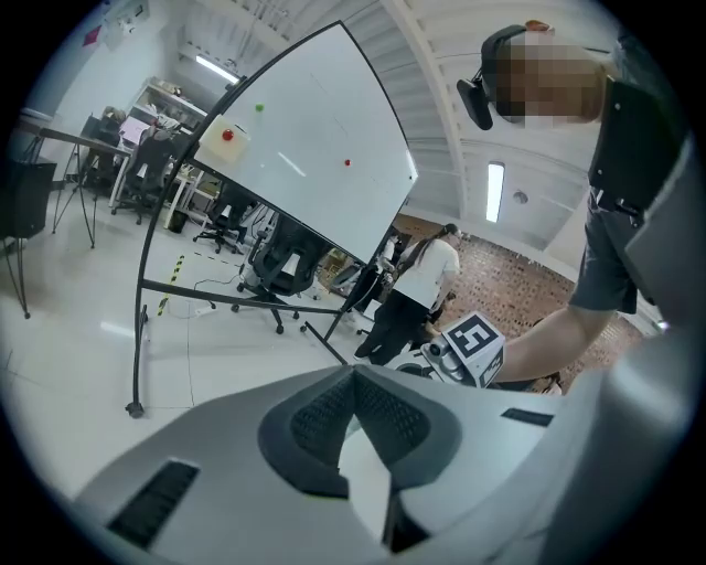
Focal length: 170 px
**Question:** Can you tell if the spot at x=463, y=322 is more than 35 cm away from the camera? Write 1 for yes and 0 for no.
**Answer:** 0

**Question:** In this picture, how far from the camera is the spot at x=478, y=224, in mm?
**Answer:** 3431 mm

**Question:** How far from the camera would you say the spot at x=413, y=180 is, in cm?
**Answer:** 141.9 cm

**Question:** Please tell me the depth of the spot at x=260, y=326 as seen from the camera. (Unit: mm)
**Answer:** 1396 mm

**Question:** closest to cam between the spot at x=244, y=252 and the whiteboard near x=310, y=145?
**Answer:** the whiteboard near x=310, y=145

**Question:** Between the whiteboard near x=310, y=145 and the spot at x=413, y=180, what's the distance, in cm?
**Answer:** 113.5 cm

